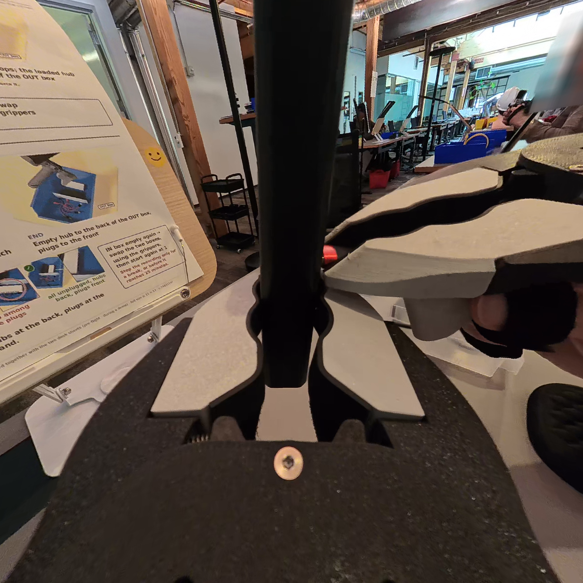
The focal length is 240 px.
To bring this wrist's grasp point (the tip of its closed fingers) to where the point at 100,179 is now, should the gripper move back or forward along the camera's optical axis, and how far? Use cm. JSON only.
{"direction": "forward", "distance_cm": 12.9}

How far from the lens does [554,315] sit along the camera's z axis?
0.288ft

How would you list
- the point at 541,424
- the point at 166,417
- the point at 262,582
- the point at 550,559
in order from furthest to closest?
the point at 541,424 > the point at 550,559 > the point at 166,417 > the point at 262,582

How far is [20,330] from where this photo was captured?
0.22 metres

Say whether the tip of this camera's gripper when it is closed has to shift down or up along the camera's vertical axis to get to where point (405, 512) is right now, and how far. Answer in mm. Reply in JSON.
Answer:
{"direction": "down", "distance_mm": 47}

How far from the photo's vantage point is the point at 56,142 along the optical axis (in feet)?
0.82

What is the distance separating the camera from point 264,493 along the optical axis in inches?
1.78

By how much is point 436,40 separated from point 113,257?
733.7 cm

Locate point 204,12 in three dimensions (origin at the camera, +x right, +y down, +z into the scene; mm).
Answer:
(-1419, -4564, 4003)

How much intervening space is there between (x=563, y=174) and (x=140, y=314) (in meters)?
0.34

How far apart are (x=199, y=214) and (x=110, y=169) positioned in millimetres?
4379

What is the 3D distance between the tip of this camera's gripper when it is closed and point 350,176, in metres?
1.54

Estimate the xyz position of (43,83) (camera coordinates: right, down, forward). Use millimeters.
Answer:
(-251, -210, 247)

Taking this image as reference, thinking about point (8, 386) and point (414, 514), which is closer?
point (414, 514)

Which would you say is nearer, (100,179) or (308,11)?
(308,11)

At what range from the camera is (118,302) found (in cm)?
27.7

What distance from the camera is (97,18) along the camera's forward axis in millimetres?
2694

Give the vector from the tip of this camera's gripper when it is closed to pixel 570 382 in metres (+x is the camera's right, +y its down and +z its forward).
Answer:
(0.351, 0.122, 0.163)

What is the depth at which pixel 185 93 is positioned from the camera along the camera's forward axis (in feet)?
7.82

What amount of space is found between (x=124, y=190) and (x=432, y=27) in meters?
7.26

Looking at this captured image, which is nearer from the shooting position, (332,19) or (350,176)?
(332,19)

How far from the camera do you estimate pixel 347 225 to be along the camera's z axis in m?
0.11

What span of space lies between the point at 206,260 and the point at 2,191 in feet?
0.66

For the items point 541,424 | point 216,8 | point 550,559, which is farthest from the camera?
point 216,8

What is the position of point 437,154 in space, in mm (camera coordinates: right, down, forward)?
(959, -903, 1610)

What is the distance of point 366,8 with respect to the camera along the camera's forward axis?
4.38m

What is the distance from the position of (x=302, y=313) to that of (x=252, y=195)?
2.00m
